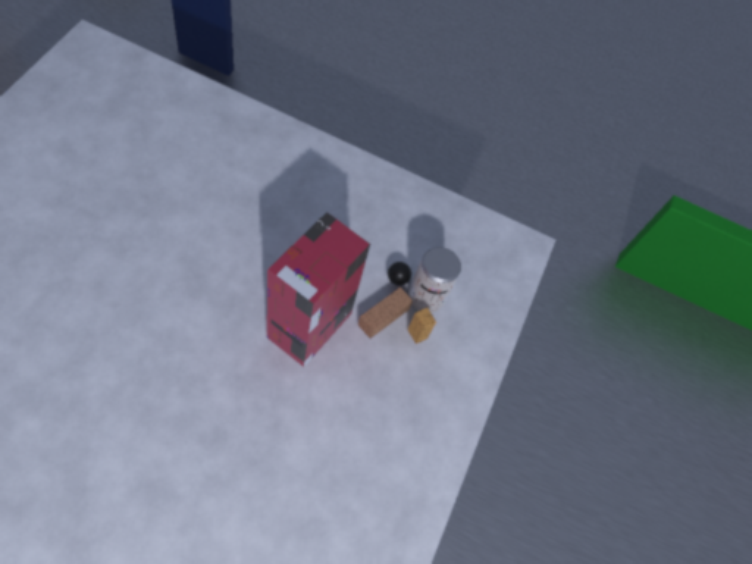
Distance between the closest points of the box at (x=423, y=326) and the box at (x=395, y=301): 2.6 centimeters
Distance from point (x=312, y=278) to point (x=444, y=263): 26.4 centimeters
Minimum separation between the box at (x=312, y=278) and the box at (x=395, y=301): 2.0 centimeters
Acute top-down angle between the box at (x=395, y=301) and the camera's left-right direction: 41°
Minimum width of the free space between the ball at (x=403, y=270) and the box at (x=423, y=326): 7.2 centimeters
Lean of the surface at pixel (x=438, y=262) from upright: 90°
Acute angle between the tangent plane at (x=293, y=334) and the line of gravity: 0°
